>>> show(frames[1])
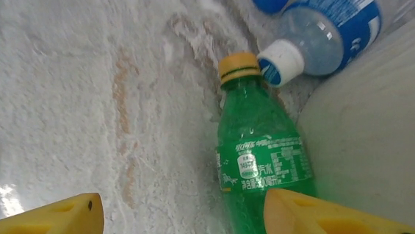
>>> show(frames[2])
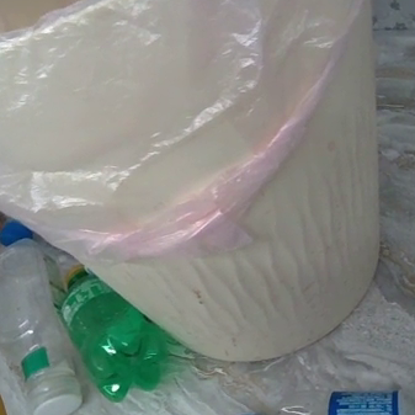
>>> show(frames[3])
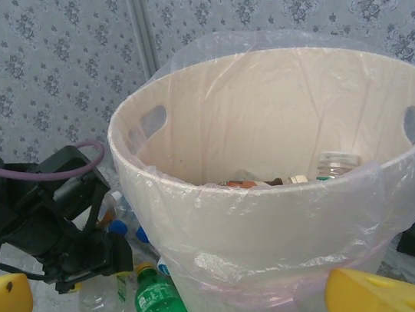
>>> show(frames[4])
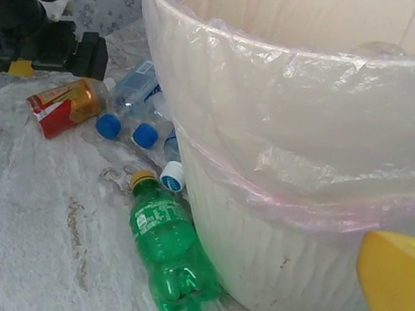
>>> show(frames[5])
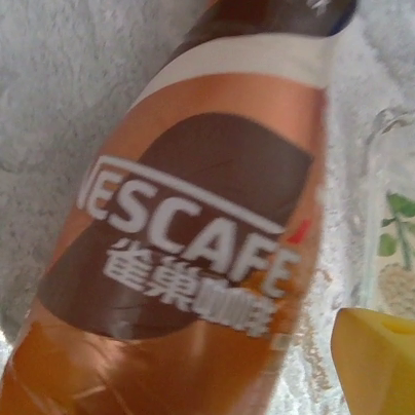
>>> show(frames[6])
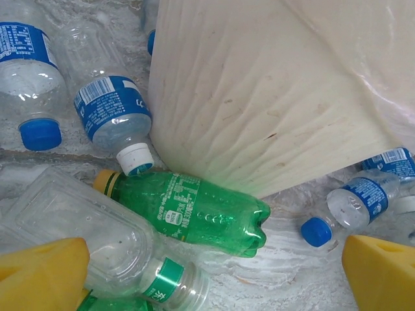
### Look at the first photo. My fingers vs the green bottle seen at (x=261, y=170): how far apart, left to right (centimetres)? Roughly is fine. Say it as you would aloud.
five centimetres to the right

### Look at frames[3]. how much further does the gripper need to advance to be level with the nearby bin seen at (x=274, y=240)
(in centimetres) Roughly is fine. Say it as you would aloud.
seven centimetres

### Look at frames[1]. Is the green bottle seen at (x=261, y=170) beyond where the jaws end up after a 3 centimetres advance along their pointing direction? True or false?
true

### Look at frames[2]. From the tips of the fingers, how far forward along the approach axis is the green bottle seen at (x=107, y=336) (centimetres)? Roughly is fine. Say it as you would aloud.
twenty-three centimetres

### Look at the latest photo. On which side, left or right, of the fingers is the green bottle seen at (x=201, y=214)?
left

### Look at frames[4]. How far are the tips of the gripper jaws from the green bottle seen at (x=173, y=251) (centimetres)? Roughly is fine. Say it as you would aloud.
twenty-nine centimetres

